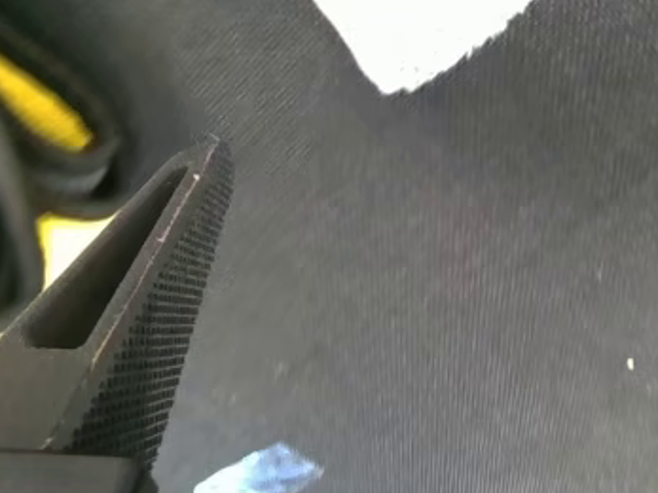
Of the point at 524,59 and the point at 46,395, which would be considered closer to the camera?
the point at 46,395

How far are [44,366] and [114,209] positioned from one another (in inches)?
4.35

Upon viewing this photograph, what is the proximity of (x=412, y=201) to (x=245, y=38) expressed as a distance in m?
0.06

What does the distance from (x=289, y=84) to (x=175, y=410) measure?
13.3 cm

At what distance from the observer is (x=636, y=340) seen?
0.19 meters

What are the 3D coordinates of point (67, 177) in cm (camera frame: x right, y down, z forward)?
(-6.5, -1.8, 16.4)

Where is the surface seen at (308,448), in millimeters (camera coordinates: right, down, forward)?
(-7, 77, 237)

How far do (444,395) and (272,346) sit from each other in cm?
6.3

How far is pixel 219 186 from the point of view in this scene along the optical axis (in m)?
0.12

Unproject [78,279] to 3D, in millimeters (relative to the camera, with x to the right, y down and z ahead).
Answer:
(-35, 5, 92)

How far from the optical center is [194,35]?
6.50 inches

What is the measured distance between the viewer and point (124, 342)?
3.27 inches

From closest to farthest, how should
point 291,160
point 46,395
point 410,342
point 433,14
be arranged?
point 46,395 → point 433,14 → point 291,160 → point 410,342

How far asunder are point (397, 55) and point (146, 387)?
102 mm

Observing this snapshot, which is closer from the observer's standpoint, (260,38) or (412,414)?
(260,38)

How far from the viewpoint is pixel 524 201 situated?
17.3cm

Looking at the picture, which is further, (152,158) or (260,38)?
(152,158)

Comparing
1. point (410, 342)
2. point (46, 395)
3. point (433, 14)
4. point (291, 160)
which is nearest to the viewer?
point (46, 395)

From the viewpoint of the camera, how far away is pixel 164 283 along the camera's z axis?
9.5 centimetres

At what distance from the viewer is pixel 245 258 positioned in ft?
0.65

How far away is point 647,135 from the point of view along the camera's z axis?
157mm

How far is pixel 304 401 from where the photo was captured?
0.739 ft

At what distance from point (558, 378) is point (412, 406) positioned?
5.3cm
